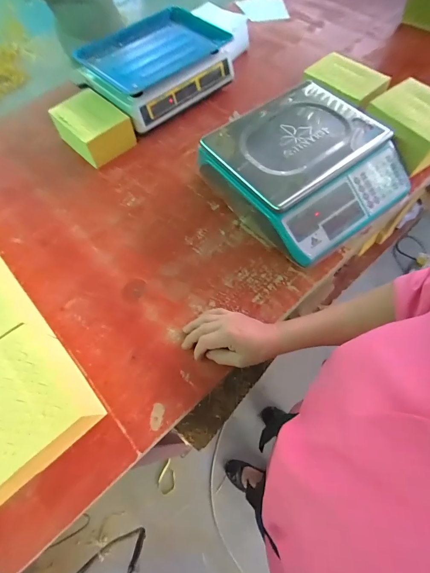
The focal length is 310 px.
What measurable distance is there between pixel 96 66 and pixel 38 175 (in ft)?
0.91

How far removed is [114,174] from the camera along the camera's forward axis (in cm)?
69.1

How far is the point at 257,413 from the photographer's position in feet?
4.31

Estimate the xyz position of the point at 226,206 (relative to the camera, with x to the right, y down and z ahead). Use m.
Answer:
(0.024, -0.165, 0.630)

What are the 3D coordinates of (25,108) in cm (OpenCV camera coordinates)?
(-49.1, -46.2, 79.4)

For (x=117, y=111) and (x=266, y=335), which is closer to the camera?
(x=266, y=335)

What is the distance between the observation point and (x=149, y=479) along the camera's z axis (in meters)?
1.15

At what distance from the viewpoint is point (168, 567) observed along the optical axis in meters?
1.02

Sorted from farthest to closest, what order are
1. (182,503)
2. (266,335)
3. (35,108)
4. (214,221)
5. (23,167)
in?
(182,503) > (35,108) > (23,167) > (214,221) > (266,335)

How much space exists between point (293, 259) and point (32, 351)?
1.444 feet

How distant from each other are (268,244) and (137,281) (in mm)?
260

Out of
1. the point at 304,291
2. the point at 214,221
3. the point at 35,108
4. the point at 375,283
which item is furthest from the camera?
the point at 375,283

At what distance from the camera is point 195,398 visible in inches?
18.98

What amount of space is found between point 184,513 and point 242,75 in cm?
147.8

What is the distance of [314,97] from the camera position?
619 millimetres

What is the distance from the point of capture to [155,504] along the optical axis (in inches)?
43.67

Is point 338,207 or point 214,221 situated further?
point 214,221

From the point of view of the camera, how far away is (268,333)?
47.1 centimetres

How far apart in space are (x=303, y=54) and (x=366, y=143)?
0.61 m

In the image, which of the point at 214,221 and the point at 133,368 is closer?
the point at 133,368

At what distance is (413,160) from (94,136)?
0.70 m

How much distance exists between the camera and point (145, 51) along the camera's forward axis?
2.419 ft

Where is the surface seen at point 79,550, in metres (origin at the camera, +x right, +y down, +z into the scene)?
(-0.455, 0.890, 1.035)
